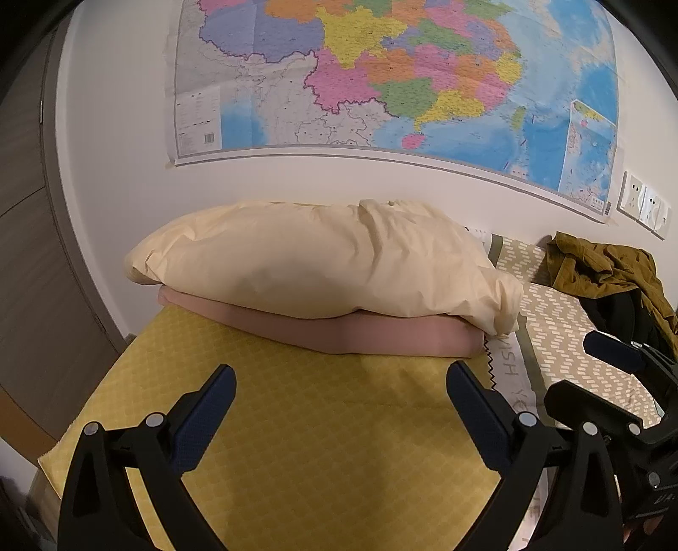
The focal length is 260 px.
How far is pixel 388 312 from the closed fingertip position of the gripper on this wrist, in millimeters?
97

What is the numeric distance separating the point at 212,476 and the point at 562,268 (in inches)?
20.46

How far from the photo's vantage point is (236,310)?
246 millimetres

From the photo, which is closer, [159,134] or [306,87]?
[306,87]

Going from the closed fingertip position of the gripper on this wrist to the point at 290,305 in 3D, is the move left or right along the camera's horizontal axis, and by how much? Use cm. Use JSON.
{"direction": "left", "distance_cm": 4.4}

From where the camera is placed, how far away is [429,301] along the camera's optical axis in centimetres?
21.1

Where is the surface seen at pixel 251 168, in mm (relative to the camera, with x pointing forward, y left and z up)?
(415, 161, 217)

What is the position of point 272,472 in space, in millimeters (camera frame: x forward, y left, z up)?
(144, 47, -129)

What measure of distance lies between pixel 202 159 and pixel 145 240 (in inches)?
9.28

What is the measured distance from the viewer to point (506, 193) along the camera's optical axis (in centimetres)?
34.7

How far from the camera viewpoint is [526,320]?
273 millimetres

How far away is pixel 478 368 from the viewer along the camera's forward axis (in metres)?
0.223

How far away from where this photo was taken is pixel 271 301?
229mm

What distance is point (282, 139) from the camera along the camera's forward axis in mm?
377

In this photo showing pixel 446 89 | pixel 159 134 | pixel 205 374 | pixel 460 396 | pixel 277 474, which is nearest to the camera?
pixel 460 396

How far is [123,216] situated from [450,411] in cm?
86.5

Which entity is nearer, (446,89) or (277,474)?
(277,474)

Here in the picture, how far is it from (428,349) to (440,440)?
0.086 m

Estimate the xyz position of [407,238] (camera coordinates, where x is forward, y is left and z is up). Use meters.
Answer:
(0.234, -0.063, 0.046)

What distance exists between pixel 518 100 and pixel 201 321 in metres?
0.550

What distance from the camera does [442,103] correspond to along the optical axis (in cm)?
29.5

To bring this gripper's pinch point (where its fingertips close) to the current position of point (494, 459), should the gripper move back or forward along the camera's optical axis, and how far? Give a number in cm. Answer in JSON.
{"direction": "back", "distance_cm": 7.2}

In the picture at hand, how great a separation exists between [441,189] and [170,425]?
17.11 inches

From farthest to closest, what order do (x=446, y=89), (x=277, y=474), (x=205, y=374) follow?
(x=446, y=89)
(x=205, y=374)
(x=277, y=474)

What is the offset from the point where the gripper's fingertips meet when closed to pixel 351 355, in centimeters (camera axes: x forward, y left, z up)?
(10.5, -1.1, -2.8)

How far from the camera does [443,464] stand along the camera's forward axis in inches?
5.86

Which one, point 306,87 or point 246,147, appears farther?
point 246,147
